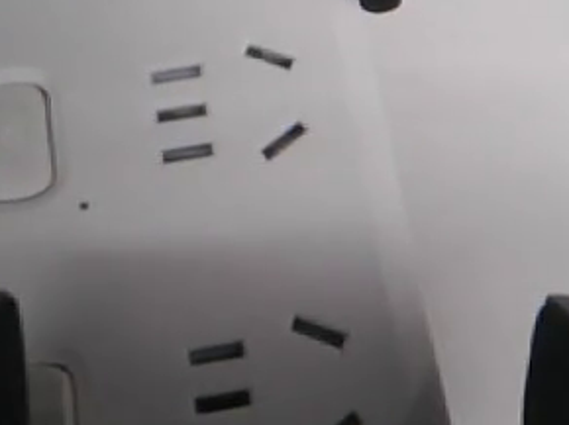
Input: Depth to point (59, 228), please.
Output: About 138 mm.
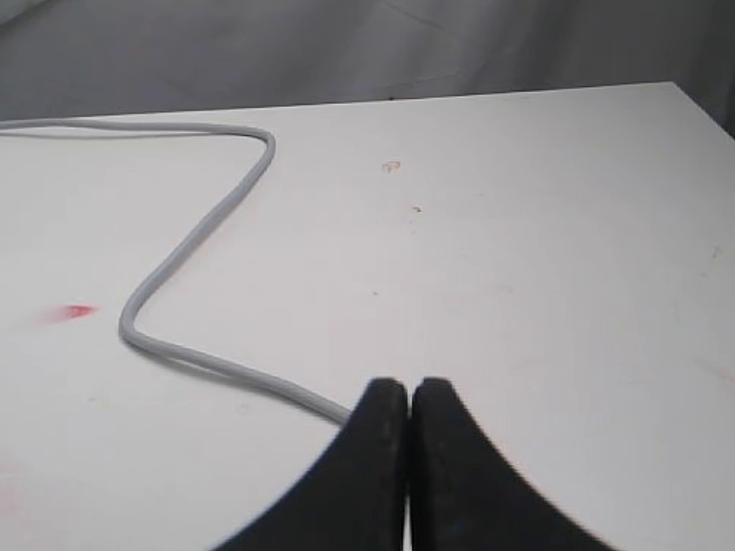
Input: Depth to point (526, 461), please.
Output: About 328 mm.
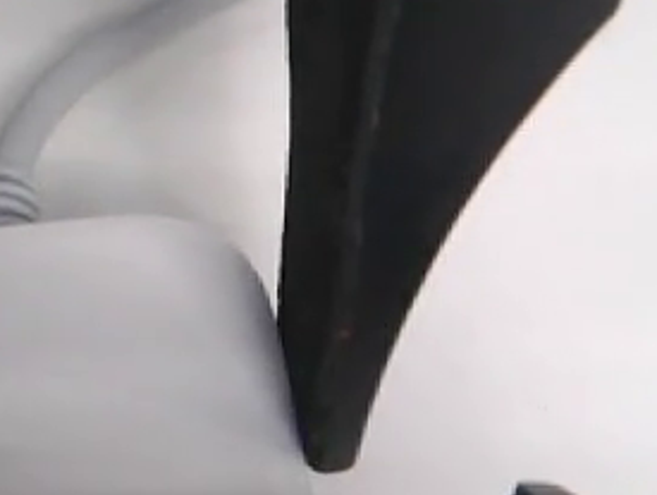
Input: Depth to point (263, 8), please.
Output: About 211 mm.
